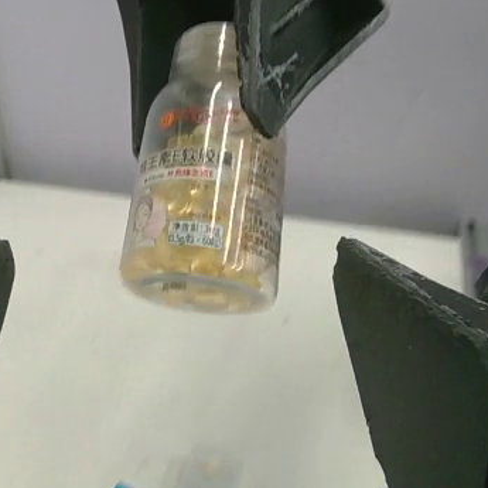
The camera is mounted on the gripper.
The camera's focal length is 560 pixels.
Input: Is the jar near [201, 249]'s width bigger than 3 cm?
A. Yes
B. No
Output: A. Yes
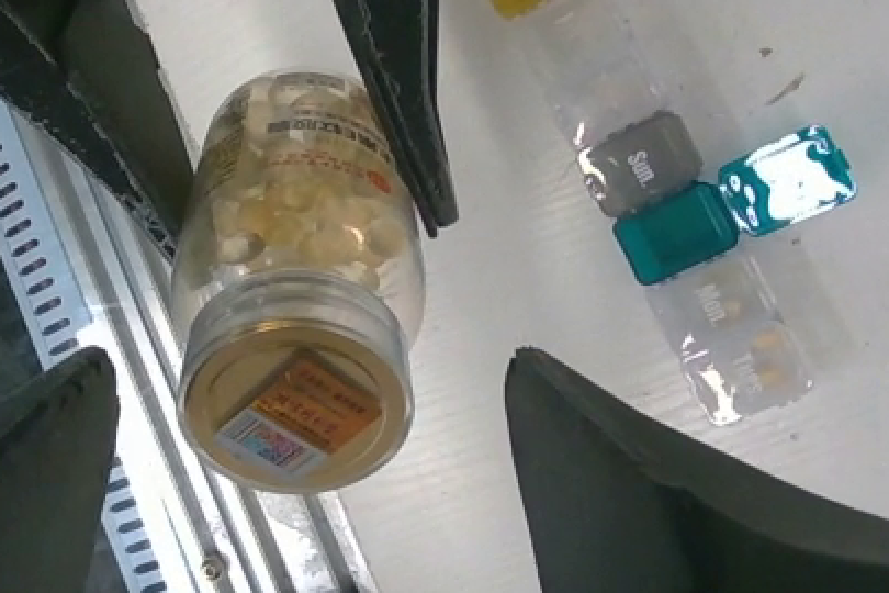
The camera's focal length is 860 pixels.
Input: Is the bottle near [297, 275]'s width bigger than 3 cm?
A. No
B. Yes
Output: B. Yes
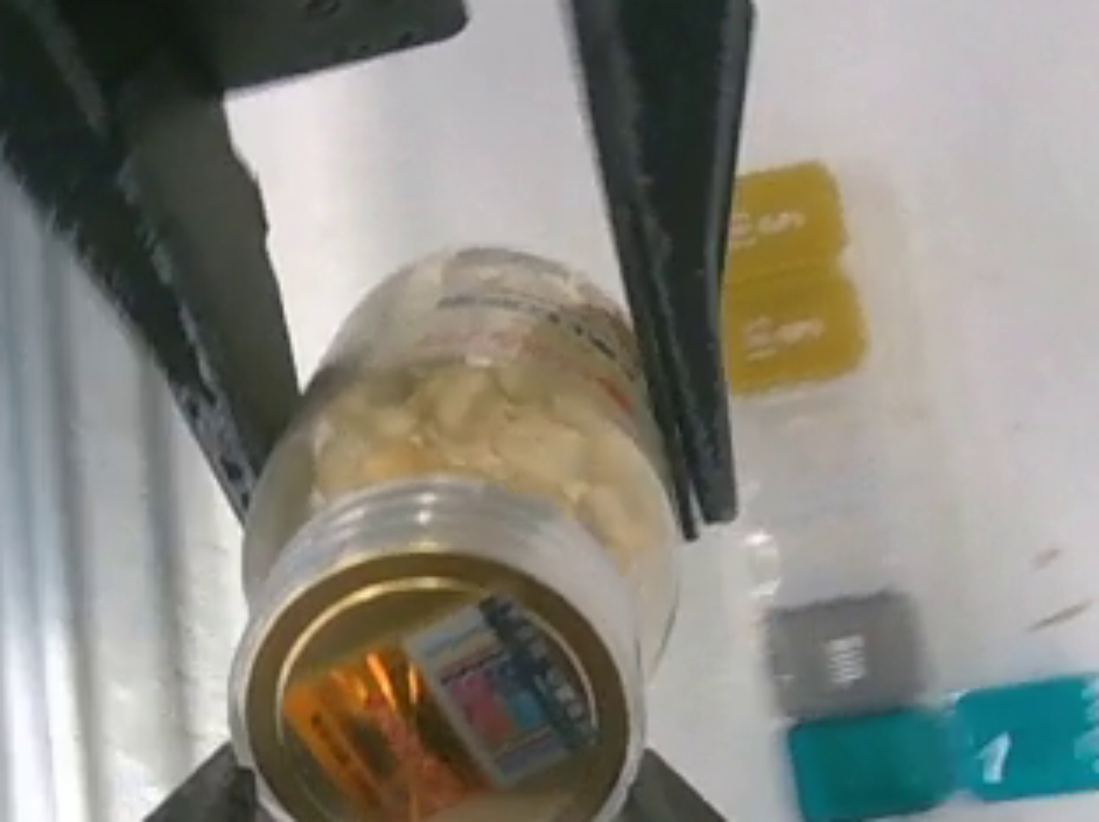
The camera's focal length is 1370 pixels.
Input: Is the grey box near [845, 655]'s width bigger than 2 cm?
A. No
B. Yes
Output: B. Yes
